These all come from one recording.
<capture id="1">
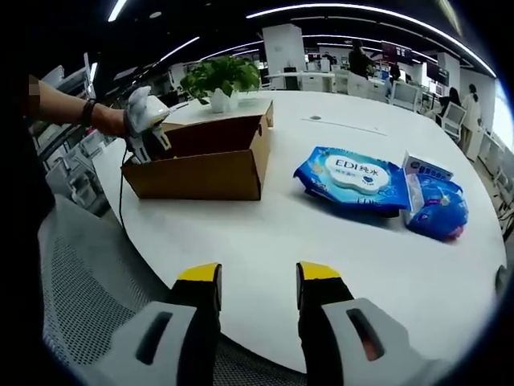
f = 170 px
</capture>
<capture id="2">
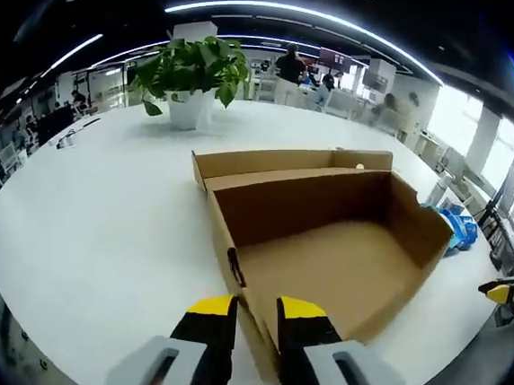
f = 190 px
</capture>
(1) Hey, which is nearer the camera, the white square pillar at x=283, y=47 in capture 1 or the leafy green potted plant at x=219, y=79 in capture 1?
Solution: The leafy green potted plant.
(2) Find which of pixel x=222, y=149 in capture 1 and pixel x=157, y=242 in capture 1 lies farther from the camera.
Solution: Pixel x=222, y=149 in capture 1.
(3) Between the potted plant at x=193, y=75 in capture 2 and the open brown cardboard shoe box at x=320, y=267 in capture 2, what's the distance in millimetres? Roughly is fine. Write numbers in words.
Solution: Four hundred eighty-two millimetres.
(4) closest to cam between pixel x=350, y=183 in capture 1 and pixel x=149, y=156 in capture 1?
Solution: Pixel x=350, y=183 in capture 1.
